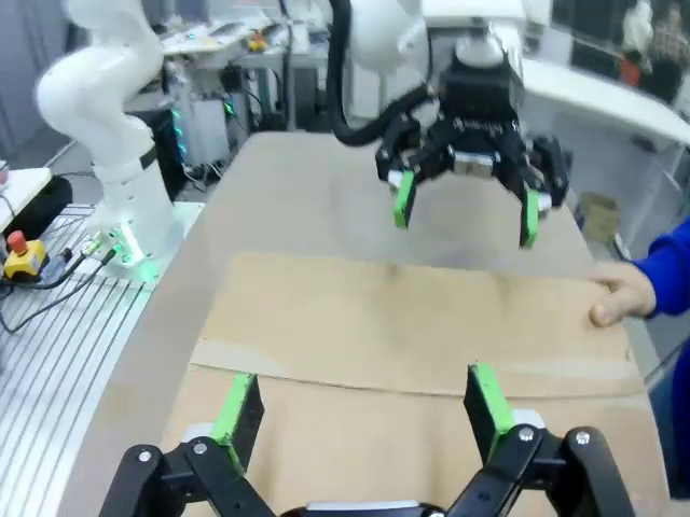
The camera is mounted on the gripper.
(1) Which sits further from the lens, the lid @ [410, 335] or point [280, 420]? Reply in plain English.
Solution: The more distant is the lid @ [410, 335].
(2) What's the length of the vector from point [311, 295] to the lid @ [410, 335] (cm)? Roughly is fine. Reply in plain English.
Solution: I'd say 8 cm.
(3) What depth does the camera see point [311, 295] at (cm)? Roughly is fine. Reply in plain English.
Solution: Depth: 30 cm.
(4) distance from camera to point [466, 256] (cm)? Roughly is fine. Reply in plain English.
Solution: I'd estimate 49 cm.
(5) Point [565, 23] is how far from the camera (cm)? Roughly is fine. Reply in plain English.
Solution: 459 cm or so.
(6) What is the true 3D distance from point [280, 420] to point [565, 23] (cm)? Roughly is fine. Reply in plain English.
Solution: About 687 cm, straight-line.
